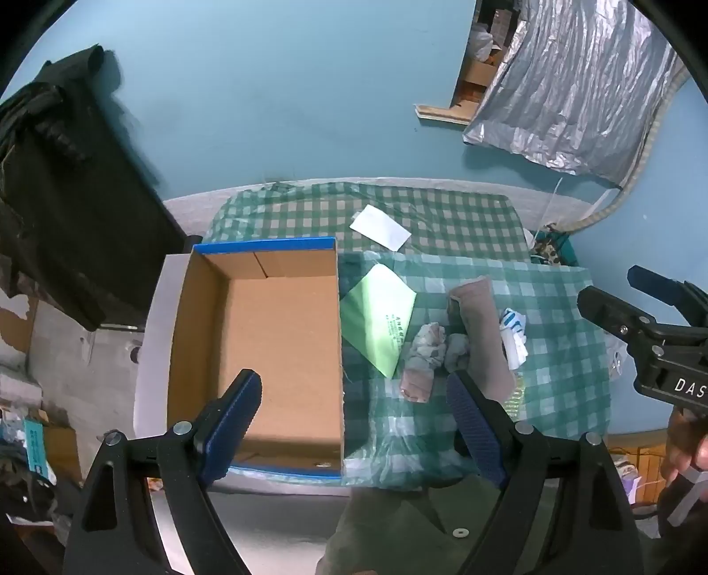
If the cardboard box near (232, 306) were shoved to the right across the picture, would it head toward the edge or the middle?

The middle.

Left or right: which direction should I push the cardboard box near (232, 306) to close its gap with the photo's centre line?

Right.

